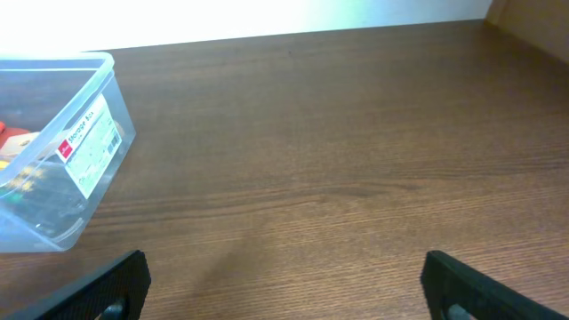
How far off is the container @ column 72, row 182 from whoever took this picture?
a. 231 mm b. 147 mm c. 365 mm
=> a
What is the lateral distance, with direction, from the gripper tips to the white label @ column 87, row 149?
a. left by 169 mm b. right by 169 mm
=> a
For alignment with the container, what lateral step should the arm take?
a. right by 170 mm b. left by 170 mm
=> b
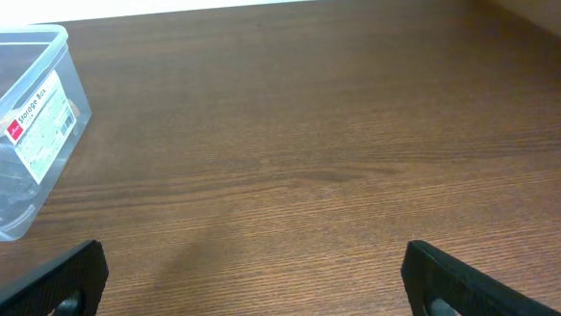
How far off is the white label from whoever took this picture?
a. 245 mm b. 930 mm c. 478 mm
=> a
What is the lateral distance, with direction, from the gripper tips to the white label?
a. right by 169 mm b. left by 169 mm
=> b
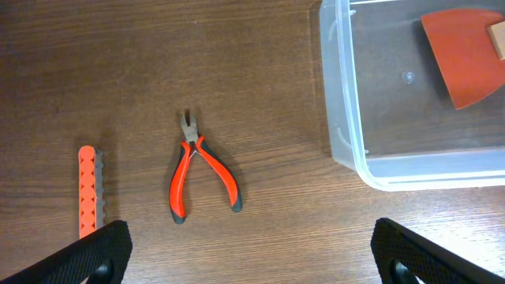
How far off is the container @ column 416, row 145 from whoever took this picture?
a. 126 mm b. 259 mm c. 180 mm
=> b
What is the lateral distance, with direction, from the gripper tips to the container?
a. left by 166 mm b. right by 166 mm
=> b
